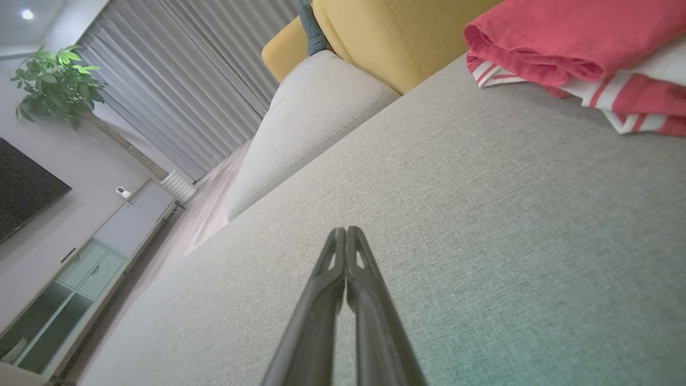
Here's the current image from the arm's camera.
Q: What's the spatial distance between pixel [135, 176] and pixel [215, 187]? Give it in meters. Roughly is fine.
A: That's roughly 1.07 m.
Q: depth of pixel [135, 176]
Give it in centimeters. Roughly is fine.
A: Around 306 cm.
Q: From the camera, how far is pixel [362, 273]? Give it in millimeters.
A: It's about 79 mm away.
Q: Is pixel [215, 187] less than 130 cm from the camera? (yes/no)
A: no
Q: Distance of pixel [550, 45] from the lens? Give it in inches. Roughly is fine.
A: 6 in or so.
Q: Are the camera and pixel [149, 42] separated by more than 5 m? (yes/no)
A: no
